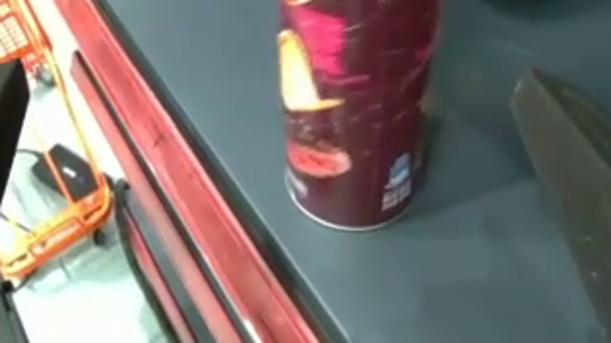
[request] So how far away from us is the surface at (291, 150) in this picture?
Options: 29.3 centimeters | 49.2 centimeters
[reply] 29.3 centimeters
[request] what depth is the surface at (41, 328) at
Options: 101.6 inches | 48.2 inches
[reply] 48.2 inches
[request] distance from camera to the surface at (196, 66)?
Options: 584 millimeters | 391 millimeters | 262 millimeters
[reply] 391 millimeters
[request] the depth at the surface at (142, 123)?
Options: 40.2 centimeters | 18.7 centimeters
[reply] 40.2 centimeters
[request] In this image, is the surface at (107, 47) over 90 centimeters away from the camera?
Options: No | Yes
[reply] No
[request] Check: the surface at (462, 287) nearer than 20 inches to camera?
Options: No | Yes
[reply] Yes
